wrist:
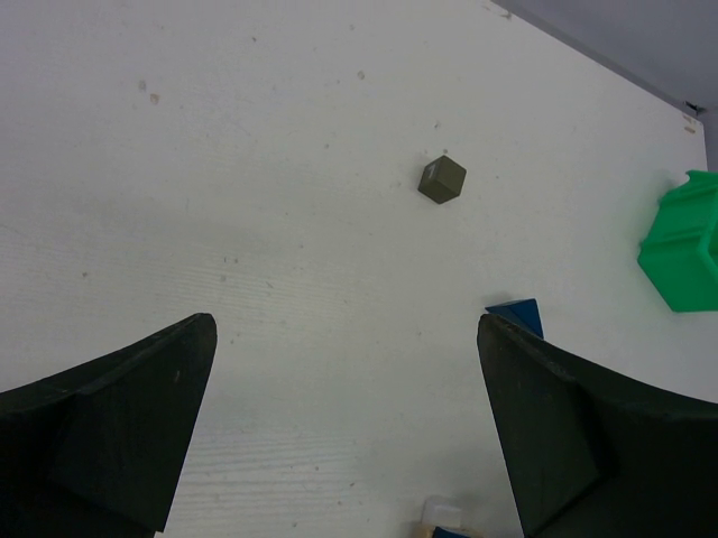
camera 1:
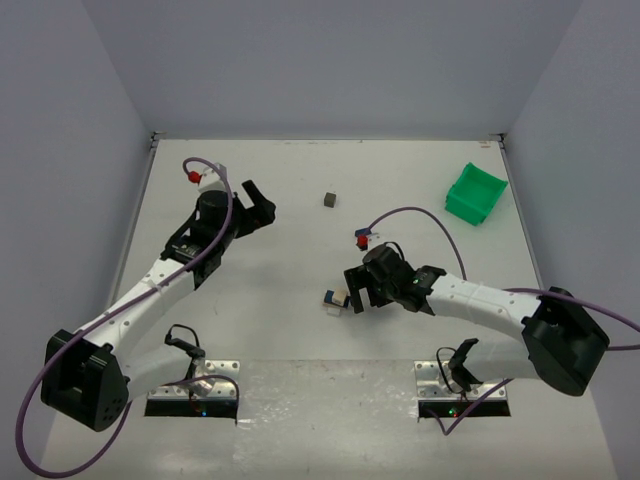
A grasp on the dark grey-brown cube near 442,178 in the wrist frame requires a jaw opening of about 4.2 cm.
